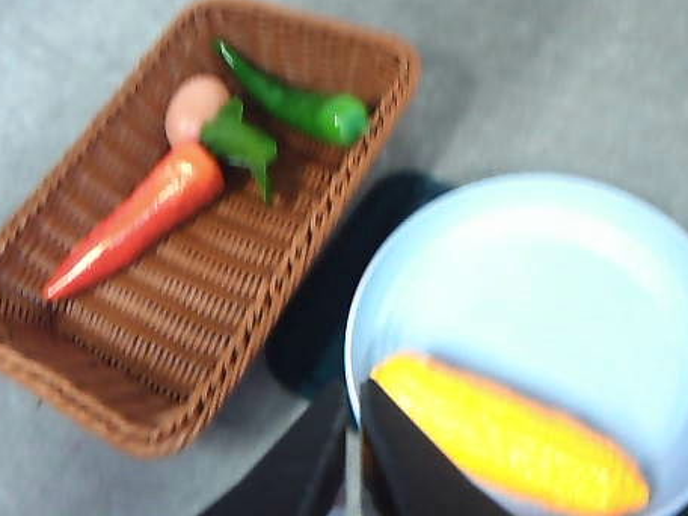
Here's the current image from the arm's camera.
Query: Which is nearest the camera out of the corn at pixel 507,439 and the carrot at pixel 135,224?
[A] the corn
[B] the carrot
Result: [A]
Query: How far away does the basket at pixel 157,314 sit from the point where this was shot?
[A] 44 cm
[B] 20 cm
Result: [A]
Query: How far into the scene is the green pepper at pixel 302,107, counting from the camera?
[A] 92 cm
[B] 44 cm
Result: [B]
Query: From where the camera stands, is the surface at 9,160 or the surface at 611,122 closer?
[A] the surface at 9,160
[B] the surface at 611,122
Result: [B]
Query: What distance is the small peach-orange fruit at pixel 196,104 from the camera at?
[A] 46 cm
[B] 76 cm
Result: [A]
Query: From where the camera stands, is the surface at 44,266 or the surface at 112,411 closer?
[A] the surface at 44,266
[B] the surface at 112,411
Result: [B]
Query: Q: distance between the corn at pixel 507,439 and the small peach-orange fruit at pixel 196,104?
[A] 29 cm
[B] 19 cm
Result: [A]
